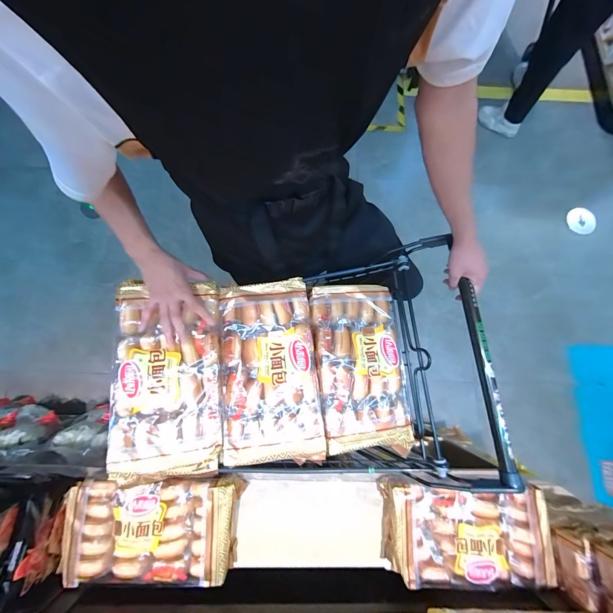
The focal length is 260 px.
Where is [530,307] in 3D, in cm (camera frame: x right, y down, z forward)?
(141.6, 1.0, 166.0)

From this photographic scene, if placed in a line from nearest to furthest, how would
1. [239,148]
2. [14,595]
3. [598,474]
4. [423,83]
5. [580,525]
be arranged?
[239,148], [423,83], [14,595], [580,525], [598,474]

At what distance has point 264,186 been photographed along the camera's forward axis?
0.30 meters

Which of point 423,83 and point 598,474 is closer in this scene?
point 423,83

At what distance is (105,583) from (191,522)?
19.7 centimetres

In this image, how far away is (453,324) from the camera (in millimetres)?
1524

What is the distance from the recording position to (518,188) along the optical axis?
6.052 feet

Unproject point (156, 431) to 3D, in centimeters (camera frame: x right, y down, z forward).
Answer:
(-26.6, 22.1, 46.6)

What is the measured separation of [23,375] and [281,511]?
153.7 cm

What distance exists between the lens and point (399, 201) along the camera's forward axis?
1509 mm

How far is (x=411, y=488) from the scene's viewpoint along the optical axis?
583 mm

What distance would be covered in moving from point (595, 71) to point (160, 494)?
121.46 inches

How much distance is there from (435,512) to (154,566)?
1.968 feet

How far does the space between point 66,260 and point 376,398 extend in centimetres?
188.6

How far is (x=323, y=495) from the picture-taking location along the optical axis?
655 mm

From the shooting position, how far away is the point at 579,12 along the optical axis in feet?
3.98

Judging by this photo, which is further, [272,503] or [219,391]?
[272,503]

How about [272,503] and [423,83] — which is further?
[272,503]

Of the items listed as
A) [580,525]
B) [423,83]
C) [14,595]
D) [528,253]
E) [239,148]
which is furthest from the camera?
[528,253]

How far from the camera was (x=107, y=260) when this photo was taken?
1.37 m

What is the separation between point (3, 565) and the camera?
0.47 meters

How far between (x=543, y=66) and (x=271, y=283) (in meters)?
1.97

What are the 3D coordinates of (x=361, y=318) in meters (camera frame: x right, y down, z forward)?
(0.123, 0.027, 0.589)
